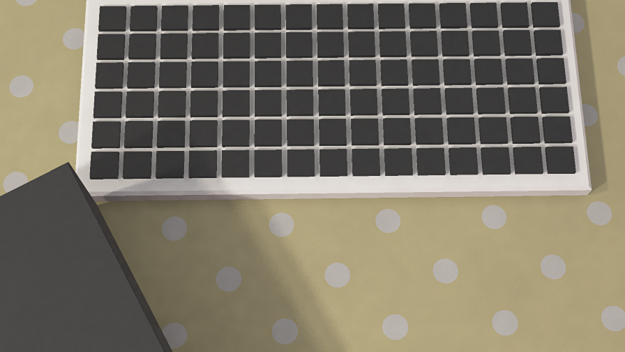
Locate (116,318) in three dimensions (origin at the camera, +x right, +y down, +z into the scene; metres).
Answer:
(-0.096, 0.069, 0.484)

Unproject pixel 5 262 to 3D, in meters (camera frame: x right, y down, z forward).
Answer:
(-0.153, 0.043, 0.492)

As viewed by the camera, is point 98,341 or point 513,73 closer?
point 98,341

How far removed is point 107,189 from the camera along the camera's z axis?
571 millimetres

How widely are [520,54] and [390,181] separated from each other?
0.115 metres

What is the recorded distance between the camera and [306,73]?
59.3 cm

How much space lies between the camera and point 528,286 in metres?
0.570

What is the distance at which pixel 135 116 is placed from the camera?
583 millimetres

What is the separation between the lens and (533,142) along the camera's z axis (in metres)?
0.581

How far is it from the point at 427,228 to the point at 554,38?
0.142 m

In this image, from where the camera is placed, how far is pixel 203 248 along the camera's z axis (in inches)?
22.62

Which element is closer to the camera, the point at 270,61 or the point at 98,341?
the point at 98,341

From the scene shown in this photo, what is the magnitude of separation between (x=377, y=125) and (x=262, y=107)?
0.225 ft

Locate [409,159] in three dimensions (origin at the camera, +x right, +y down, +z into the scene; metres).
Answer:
(0.057, -0.010, 0.576)

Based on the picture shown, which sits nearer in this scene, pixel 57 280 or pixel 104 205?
pixel 57 280

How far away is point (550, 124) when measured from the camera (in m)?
0.584

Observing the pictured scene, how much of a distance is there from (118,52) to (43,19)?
6.3cm

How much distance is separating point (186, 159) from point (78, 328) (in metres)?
0.133

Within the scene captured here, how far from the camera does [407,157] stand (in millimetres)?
576

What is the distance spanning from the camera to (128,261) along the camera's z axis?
0.572 m

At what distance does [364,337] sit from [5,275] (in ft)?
0.652
